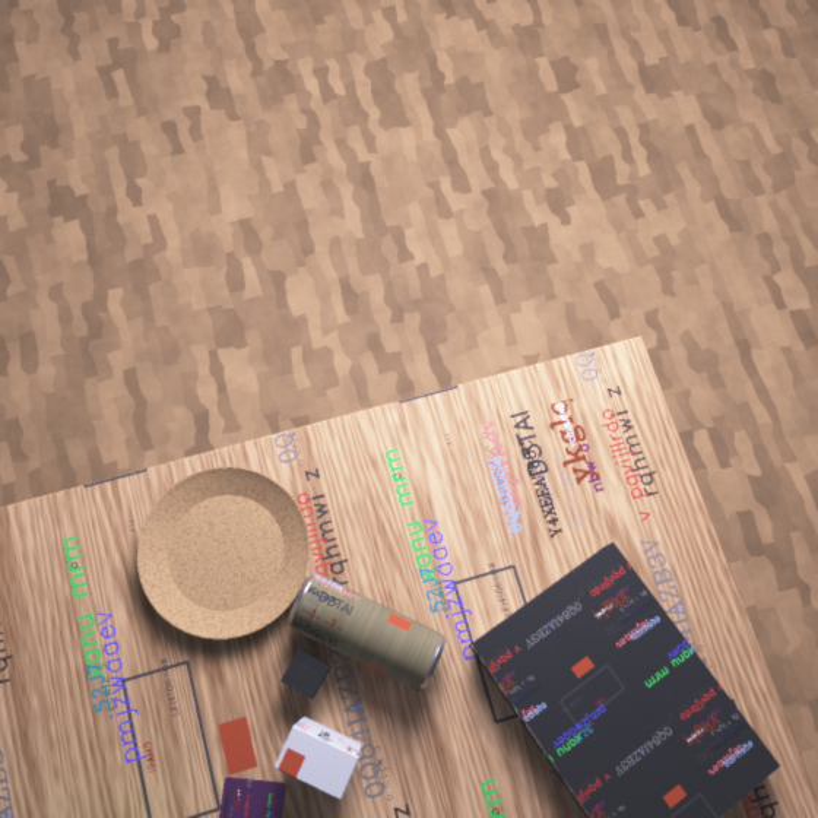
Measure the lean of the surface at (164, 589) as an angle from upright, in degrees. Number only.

63

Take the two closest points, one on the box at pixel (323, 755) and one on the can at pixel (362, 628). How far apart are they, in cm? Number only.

6.2

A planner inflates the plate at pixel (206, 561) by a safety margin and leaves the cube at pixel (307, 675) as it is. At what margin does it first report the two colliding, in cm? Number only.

3.4

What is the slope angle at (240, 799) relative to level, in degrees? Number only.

0

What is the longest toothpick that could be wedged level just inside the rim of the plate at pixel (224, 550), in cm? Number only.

15.5

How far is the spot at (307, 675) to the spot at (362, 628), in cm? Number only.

6.5

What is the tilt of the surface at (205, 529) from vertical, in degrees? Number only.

90

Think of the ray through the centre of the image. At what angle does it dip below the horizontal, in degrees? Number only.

74

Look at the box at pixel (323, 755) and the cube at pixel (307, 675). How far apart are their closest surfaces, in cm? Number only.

1.7

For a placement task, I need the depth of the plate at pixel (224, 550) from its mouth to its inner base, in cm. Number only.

1.3

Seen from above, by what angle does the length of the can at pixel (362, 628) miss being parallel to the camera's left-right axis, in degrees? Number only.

25

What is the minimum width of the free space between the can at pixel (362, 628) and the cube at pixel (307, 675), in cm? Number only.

1.2

